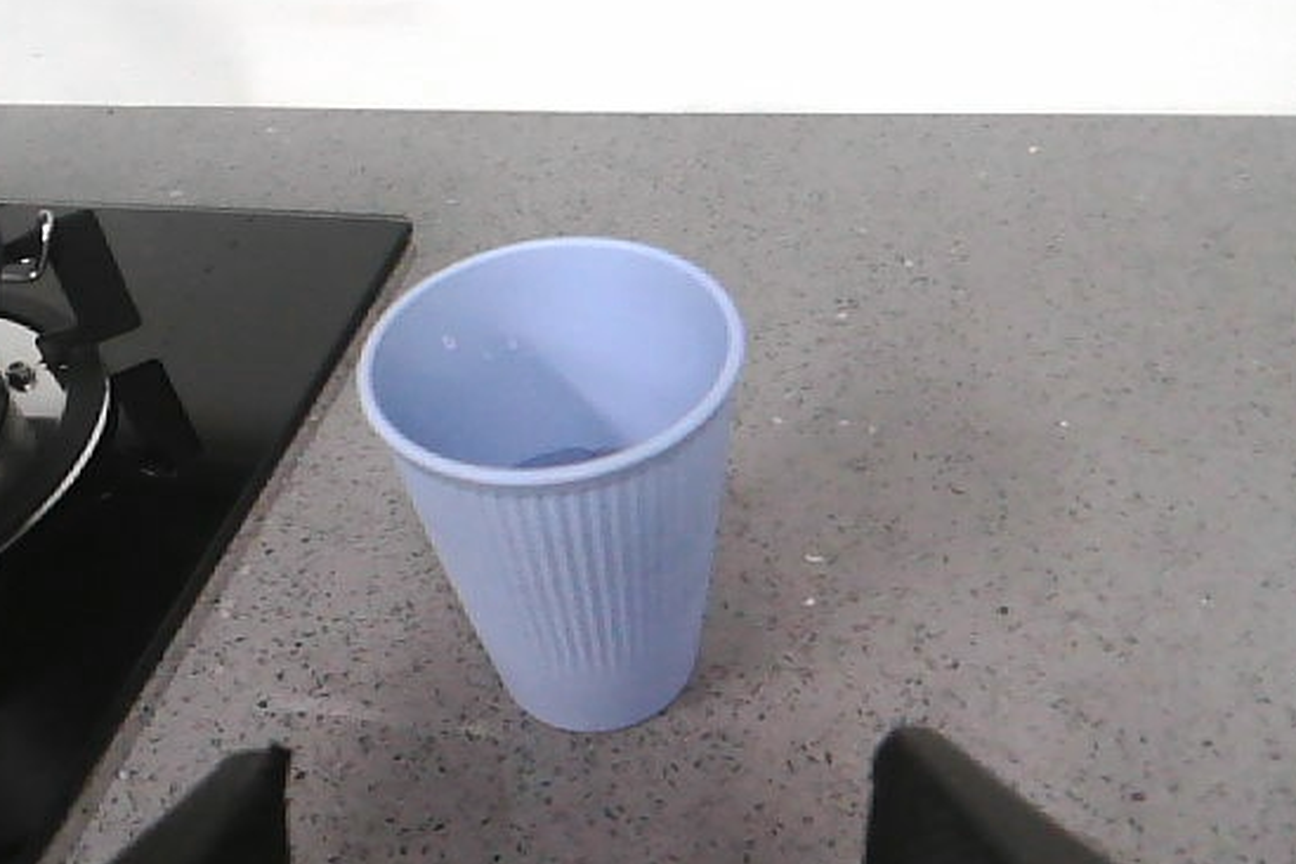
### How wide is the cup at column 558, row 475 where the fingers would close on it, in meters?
0.072 meters

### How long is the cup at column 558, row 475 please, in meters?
0.112 meters

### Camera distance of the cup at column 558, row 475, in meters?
0.218 meters

